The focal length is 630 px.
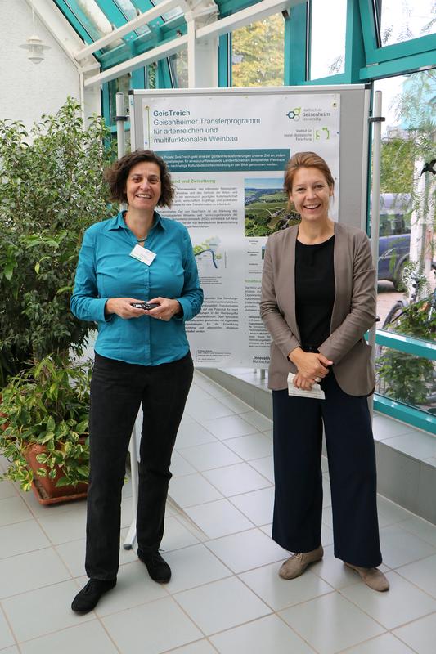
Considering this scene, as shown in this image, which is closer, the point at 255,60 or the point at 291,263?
the point at 291,263

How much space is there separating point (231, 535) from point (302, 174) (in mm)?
1659

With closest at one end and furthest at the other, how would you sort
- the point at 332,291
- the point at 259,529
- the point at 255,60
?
the point at 332,291 < the point at 259,529 < the point at 255,60

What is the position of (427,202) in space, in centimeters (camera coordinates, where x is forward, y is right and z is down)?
(345, 115, -68)

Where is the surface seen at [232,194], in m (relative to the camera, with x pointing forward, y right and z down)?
(2.73, 0.06, -0.57)

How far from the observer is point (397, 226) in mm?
3656

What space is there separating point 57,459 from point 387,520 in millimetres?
1637

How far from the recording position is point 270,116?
266cm

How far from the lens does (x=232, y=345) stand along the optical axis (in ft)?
9.36

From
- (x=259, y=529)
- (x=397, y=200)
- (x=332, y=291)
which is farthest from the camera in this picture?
(x=397, y=200)

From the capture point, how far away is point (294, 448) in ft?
8.20

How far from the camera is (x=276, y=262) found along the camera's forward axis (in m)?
2.43

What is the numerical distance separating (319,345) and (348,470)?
0.51 meters

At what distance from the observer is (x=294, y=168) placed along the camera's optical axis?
2336 millimetres

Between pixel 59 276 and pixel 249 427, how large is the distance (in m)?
1.72

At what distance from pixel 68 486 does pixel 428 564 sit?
5.81ft

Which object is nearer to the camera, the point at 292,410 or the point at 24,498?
the point at 292,410

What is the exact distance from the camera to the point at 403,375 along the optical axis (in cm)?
366

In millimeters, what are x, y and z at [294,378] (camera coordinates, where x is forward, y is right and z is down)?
(2377, 287, 196)

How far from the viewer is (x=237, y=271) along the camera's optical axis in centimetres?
279

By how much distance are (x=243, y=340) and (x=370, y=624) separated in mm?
1243

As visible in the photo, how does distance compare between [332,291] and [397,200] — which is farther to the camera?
[397,200]

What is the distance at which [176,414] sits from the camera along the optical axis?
242 centimetres
